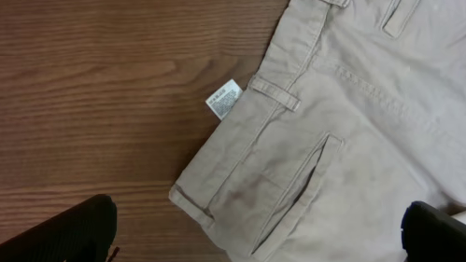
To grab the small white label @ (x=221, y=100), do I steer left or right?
left
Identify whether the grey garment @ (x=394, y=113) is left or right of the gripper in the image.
right
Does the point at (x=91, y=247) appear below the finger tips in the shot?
yes
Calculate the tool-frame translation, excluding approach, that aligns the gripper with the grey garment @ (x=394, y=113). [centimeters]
right: 13.7, down: 7.3
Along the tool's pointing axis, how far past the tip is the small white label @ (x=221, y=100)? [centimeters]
21.3
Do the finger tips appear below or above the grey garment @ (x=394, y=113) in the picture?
below
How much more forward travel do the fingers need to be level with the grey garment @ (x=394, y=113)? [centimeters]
20.6
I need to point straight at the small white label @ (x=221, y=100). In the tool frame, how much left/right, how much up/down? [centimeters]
left: 4.1, down: 6.1
